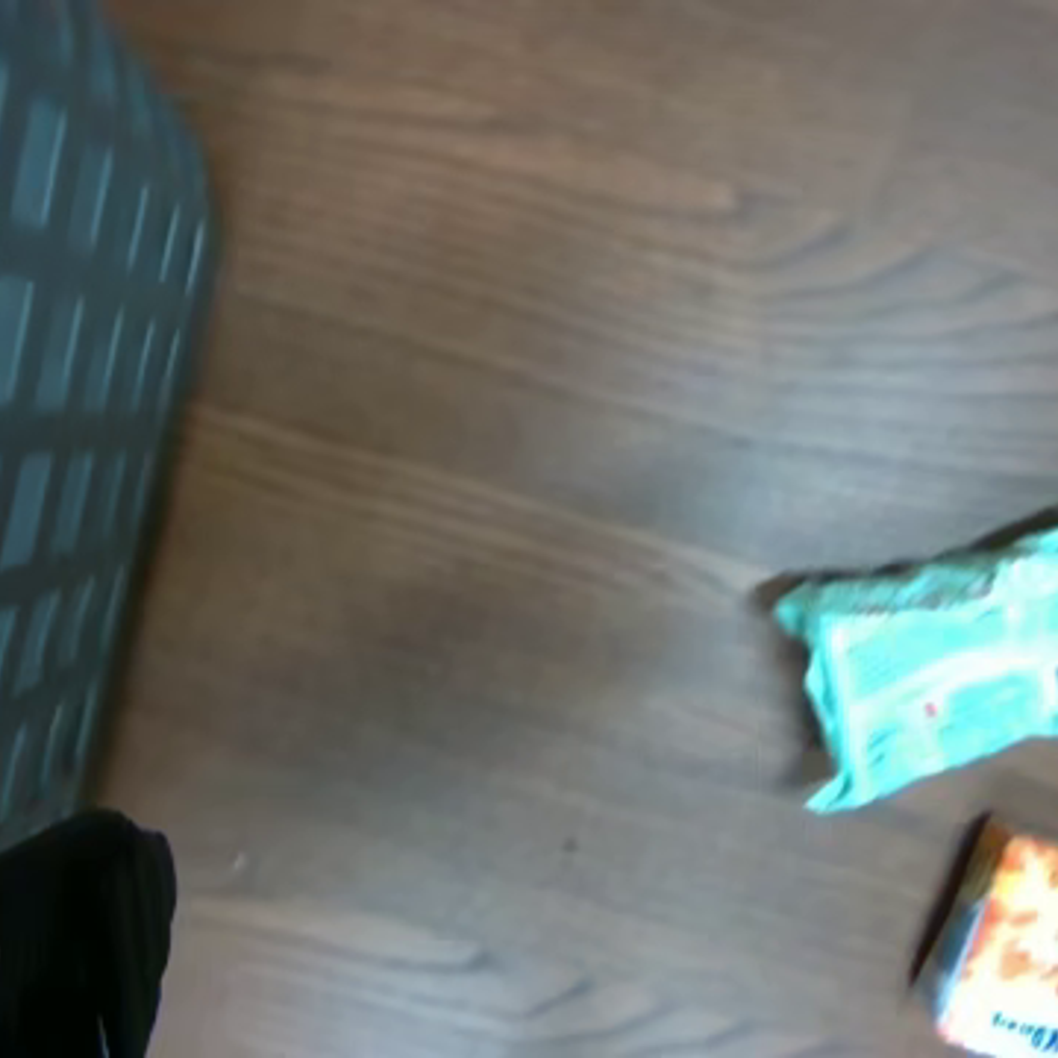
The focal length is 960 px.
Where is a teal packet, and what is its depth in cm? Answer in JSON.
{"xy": [971, 648], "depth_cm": 31.6}
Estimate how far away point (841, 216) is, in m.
0.331
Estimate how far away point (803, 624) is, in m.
0.310
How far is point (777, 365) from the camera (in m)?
0.333
